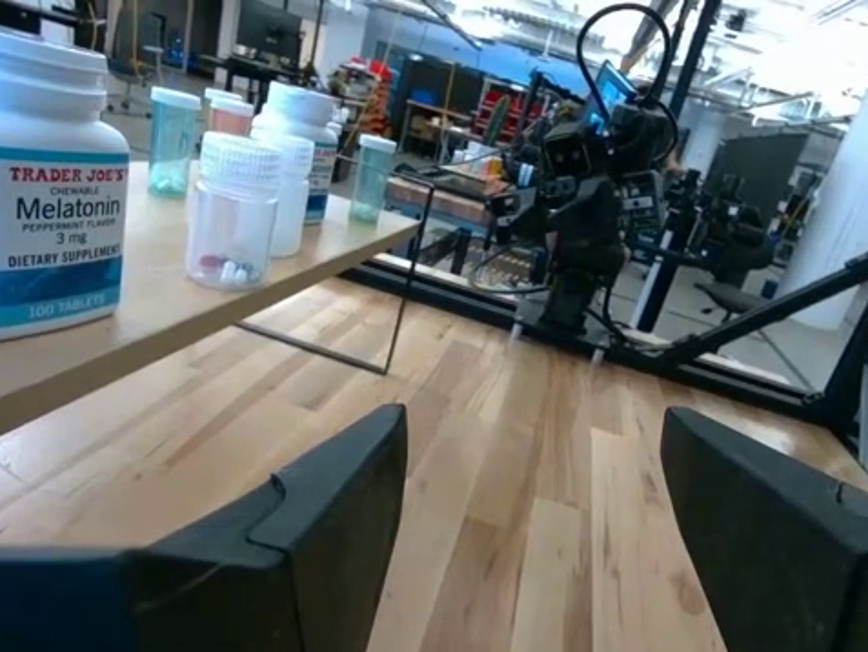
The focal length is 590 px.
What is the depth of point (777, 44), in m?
3.750
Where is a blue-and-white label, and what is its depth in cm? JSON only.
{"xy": [35, 246], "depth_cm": 16.6}
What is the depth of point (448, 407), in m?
0.526
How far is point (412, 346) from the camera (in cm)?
63.2
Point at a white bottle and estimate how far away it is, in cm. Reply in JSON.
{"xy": [19, 161], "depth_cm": 15.4}
